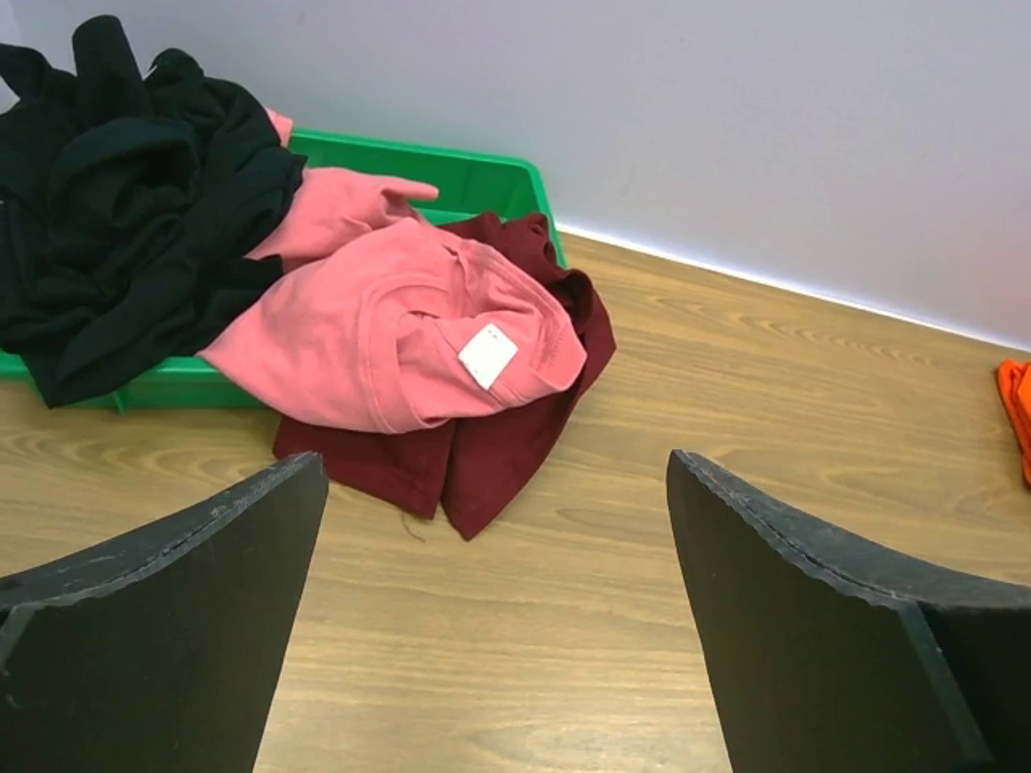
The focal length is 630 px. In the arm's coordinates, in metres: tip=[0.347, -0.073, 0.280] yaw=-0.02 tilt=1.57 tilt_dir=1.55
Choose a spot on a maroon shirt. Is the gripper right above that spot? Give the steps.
Maroon shirt: at (484, 443)
Going straight down, the gripper lands at: (377, 713)
Gap right in the image ≈ 0.043 m
Gap up in the image ≈ 0.157 m
Image right, in the arm's axes = (cos(yaw), sin(yaw)) = (cos(-0.02), sin(-0.02)) = (1.000, -0.020)
Image up, in the arm's axes = (-sin(yaw), cos(yaw)) = (0.020, 1.000)
Move = gap right × image right + gap up × image up = 0.043 × (1.000, -0.020) + 0.157 × (0.020, 1.000) = (0.046, 0.156) m
Goal = tip + move = (0.347, -0.073) + (0.046, 0.156) = (0.393, 0.083) m
Distance to move = √(0.046² + 0.156²) = 0.163 m
Lined up (within 0.02 m)? 0.163 ≥ 0.02, so no
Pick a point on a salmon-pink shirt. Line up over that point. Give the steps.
Salmon-pink shirt: at (380, 332)
Going straight down, the gripper lands at: (377, 713)
Gap right in the image ≈ -0.035 m
Gap up in the image ≈ 0.185 m
Image right, in the arm's axes = (cos(yaw), sin(yaw)) = (cos(-0.02), sin(-0.02)) = (1.000, -0.020)
Image up, in the arm's axes = (-sin(yaw), cos(yaw)) = (0.020, 1.000)
Move = gap right × image right + gap up × image up = -0.035 × (1.000, -0.020) + 0.185 × (0.020, 1.000) = (-0.031, 0.186) m
Goal = tip + move = (0.347, -0.073) + (-0.031, 0.186) = (0.316, 0.113) m
Distance to move = √((-0.031)² + 0.186²) = 0.189 m
Lined up to begin with (within 0.02 m)? 0.189 ≥ 0.02, so no
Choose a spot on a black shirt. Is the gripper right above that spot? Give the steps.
Black shirt: at (129, 210)
Going straight down, the gripper lands at: (377, 713)
Gap right in the image ≈ -0.178 m
Gap up in the image ≈ 0.214 m
Image right, in the arm's axes = (cos(yaw), sin(yaw)) = (cos(-0.02), sin(-0.02)) = (1.000, -0.020)
Image up, in the arm's axes = (-sin(yaw), cos(yaw)) = (0.020, 1.000)
Move = gap right × image right + gap up × image up = -0.178 × (1.000, -0.020) + 0.214 × (0.020, 1.000) = (-0.174, 0.218) m
Goal = tip + move = (0.347, -0.073) + (-0.174, 0.218) = (0.173, 0.145) m
Distance to move = √((-0.174)² + 0.218²) = 0.279 m
Lined up (within 0.02 m)? 0.279 ≥ 0.02, so no
